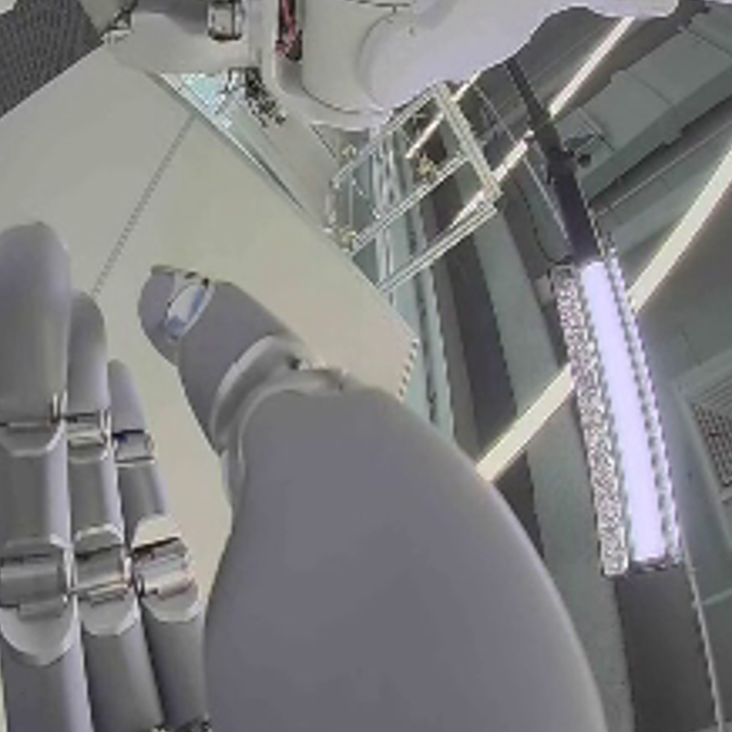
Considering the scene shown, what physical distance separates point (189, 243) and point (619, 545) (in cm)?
114.2

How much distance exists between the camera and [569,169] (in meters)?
0.73

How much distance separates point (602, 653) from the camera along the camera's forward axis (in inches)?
72.19

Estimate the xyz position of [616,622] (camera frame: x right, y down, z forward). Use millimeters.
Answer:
(1209, 873, 1852)

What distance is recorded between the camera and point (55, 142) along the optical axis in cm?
94.9

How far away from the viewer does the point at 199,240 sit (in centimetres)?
121.5

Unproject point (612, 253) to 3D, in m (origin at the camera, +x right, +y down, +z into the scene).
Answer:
(0.382, -0.145, 0.666)

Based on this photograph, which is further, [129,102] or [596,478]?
[129,102]

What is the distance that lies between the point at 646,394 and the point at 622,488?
0.367 ft

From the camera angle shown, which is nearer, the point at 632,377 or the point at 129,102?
the point at 632,377

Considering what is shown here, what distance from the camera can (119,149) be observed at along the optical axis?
1075 millimetres

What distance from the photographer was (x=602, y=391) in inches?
25.44

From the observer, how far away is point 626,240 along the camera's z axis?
9.857 feet

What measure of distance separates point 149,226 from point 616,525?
1178 millimetres

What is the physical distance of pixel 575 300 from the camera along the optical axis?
0.69 meters

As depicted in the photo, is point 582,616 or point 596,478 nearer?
point 596,478

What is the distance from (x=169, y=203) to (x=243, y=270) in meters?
0.26

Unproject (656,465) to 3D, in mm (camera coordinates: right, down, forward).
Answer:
(409, 91, 577)

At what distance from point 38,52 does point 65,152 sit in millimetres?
780

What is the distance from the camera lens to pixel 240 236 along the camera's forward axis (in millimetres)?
1291

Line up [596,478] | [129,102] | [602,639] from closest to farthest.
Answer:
[596,478], [129,102], [602,639]

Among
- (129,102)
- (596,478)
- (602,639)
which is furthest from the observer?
(602,639)

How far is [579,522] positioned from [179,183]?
214.8 cm
